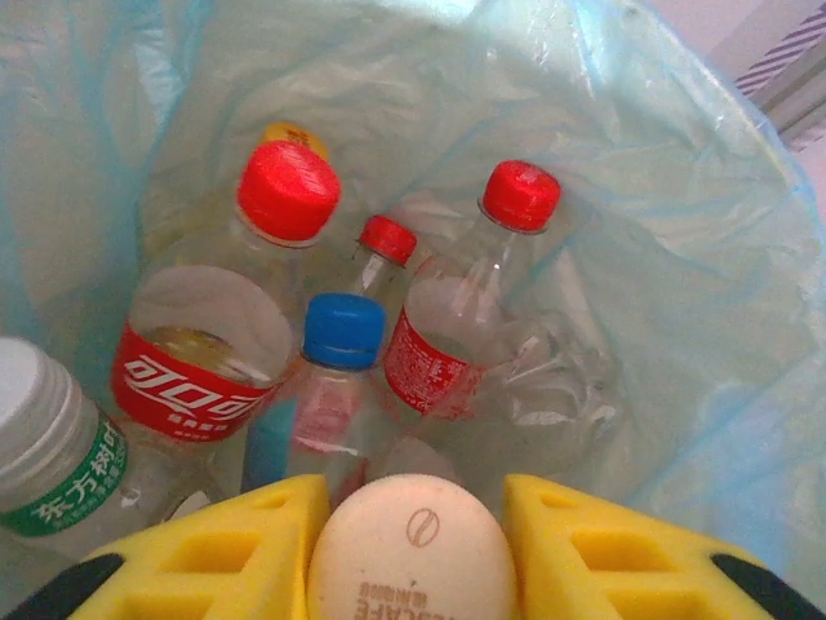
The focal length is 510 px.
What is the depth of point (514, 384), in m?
0.20
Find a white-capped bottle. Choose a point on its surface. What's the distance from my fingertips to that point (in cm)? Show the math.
Where the fingertips would meet: at (415, 503), depth ≈ 9.3 cm
White-capped bottle: at (413, 557), depth ≈ 6.9 cm
Forward = object depth − fingertip depth = 6.9 − 9.3 = -2.4 cm
Right of the fingertips ≈ -0.1 cm
Down from the fingertips ≈ -0.2 cm
Total distance = √(forward² + right² + down²) = √((-2.4)² + (-0.1)² + (-0.2)²) = 2.4 cm
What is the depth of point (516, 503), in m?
0.08
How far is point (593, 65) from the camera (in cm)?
17.8
